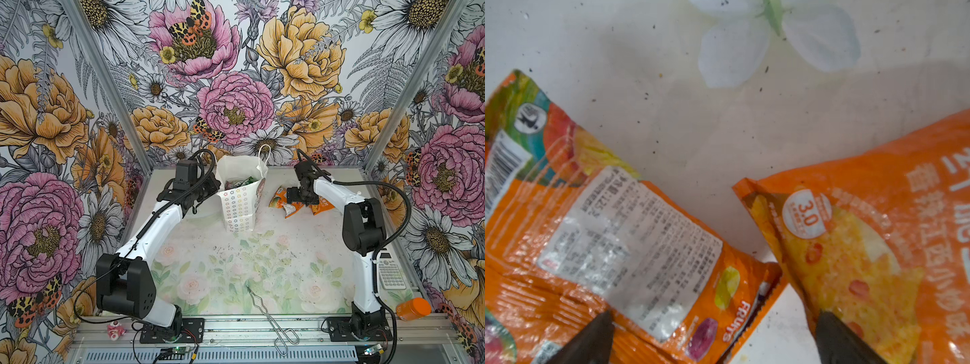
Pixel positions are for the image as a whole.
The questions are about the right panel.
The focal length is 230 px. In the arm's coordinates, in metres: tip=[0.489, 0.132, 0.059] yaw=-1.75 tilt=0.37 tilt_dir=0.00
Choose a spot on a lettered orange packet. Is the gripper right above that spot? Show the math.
Lettered orange packet: pixel (940, 243)
Spot straight below the gripper: (717, 275)
Gap right in the picture ≈ 0.094 m
Gap up in the picture ≈ 0.032 m
Picture right, in the arm's axes = (cos(yaw), sin(yaw)) = (cos(-1.75), sin(-1.75)) = (-0.178, -0.984)
Picture up, in the arm's axes = (-sin(yaw), cos(yaw)) = (0.984, -0.178)
Move = gap right · picture right + gap up · picture up = 0.094 · (-0.178, -0.984) + 0.032 · (0.984, -0.178) = (0.015, -0.098) m
New position = tip + move = (0.489, 0.132) + (0.015, -0.098) = (0.504, 0.034) m
Length of the move = √(0.015² + (-0.098)²) = 0.099 m
Lined up (within 0.02 m)? 0.099 ≥ 0.02, so no
